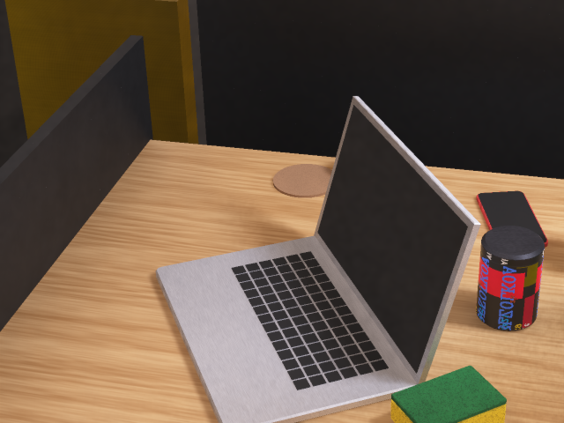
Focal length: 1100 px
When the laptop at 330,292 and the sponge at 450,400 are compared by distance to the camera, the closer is the sponge.
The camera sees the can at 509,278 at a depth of 129 centimetres.
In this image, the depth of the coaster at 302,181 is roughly 166 centimetres.
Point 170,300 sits 139 centimetres from the camera.
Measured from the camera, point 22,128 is 363 centimetres away.
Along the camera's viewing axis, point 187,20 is 244 centimetres out.
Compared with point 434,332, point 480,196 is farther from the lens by 39 centimetres.
